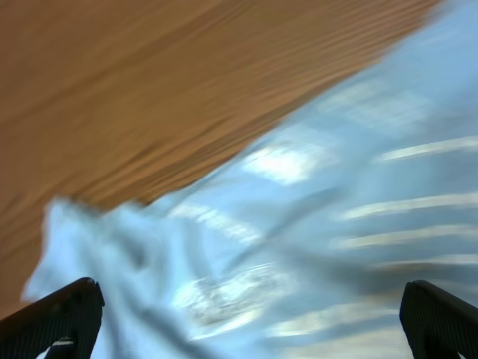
Prompt: Do you know how far the fingertips are from the cloth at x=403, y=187?
Response: 157 millimeters.

